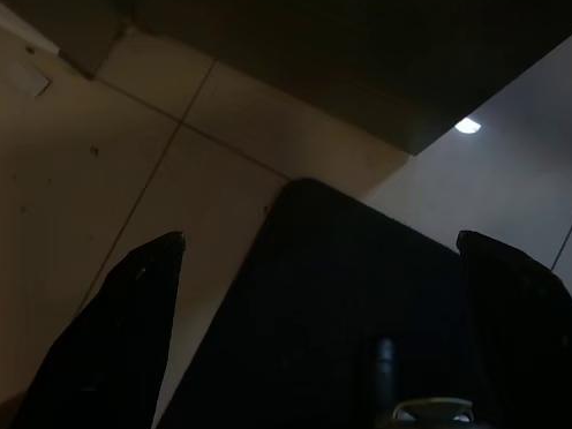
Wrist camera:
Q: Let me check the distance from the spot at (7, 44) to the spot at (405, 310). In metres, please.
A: I'd say 0.770 metres.
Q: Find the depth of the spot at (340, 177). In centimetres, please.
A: It's roughly 70.1 centimetres from the lens.
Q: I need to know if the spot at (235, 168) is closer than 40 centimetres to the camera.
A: no
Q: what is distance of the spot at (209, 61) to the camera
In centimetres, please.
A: Maybe 72.9 centimetres.
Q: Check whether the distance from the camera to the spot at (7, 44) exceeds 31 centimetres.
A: yes
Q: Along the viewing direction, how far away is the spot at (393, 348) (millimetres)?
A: Roughly 668 millimetres from the viewpoint.
